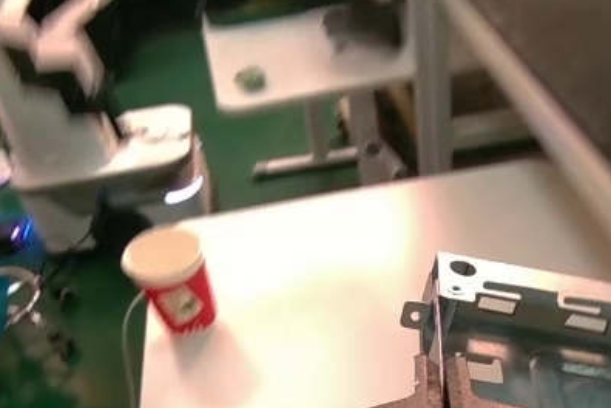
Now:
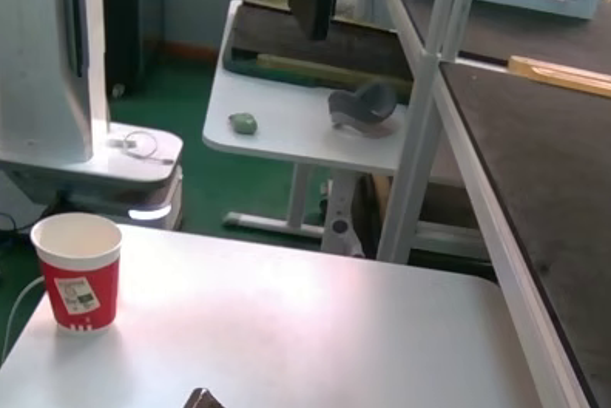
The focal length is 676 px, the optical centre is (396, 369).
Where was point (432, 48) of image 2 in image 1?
out of view
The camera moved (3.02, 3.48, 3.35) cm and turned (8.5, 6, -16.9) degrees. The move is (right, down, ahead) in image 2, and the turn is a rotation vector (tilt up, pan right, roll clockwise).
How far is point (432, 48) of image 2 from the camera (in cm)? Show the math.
Match in image 1: out of view, so can't triangulate
Estimated depth ≈ 104.7 cm
